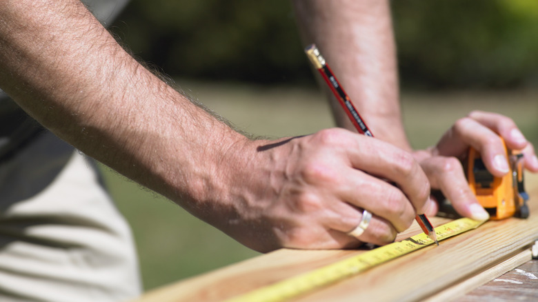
Q1. Measure the pencil near column 354, row 117 to pixel column 227, row 198, straight line. Report lengths in mm.
A1. 103

Q2. Measure pixel column 72, row 130 to pixel column 257, row 159, straight line. Report lengths in mm.
A2. 123

Q3. From where this photo was taken, how far away is the pencil near column 354, row 117, in mm?
A3. 566

Q4. How far back from the lens is pixel column 257, row 159, in mm?
A4. 549

Q5. Depth reading at pixel column 227, row 198, in mm?
A5. 550

